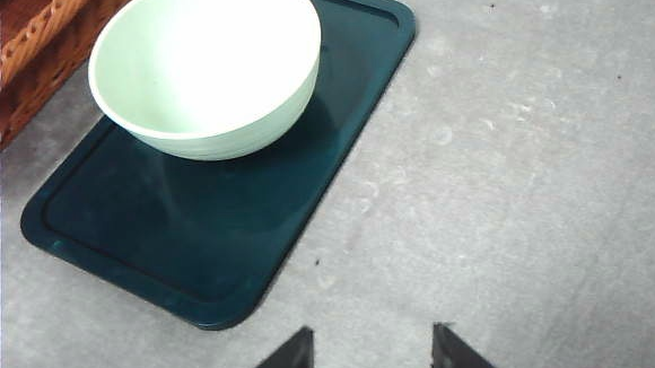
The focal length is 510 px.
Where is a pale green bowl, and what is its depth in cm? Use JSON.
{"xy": [204, 66], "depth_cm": 34.3}
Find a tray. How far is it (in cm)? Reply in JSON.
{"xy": [192, 235], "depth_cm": 30.2}
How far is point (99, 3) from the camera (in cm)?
35.9
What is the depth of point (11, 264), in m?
0.304
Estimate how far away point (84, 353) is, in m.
0.276
